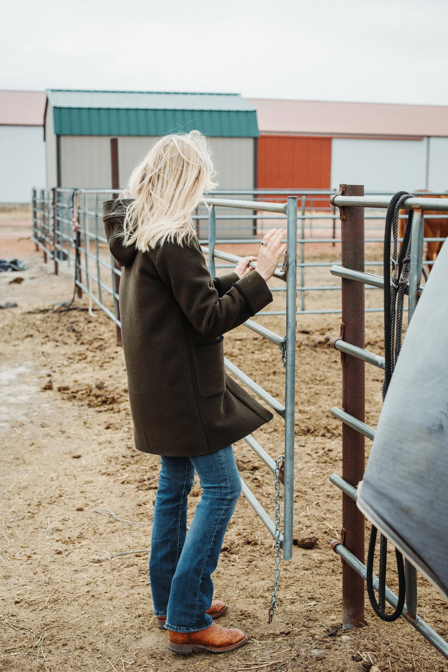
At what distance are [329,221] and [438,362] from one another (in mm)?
22926

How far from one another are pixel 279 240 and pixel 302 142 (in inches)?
914

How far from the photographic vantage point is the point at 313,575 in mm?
2420

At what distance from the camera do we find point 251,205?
2.17m

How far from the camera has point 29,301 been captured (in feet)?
27.6

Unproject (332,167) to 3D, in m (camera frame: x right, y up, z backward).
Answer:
(5.06, 7.80, -29.89)

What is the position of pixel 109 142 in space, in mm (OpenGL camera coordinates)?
(-2746, 4632, -15391)

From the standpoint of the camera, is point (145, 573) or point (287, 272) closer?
point (287, 272)

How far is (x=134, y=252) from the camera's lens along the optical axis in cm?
179

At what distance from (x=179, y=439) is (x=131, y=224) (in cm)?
61

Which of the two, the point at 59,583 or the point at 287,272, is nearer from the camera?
the point at 287,272

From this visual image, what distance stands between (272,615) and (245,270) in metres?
1.13

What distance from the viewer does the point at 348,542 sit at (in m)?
1.96

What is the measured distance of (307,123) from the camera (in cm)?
3466

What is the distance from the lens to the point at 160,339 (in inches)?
69.8

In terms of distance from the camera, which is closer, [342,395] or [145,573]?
[342,395]

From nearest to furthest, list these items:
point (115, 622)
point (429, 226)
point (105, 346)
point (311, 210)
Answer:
point (115, 622) < point (105, 346) < point (429, 226) < point (311, 210)

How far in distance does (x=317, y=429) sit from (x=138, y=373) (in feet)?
7.56

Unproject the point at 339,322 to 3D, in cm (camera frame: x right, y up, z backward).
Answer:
(124, 14, -689)

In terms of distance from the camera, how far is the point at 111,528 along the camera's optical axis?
2.85 m

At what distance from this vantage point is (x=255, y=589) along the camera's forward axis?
7.67 feet

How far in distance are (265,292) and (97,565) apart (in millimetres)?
1413

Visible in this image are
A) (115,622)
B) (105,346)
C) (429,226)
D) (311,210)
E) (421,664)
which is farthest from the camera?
(311,210)
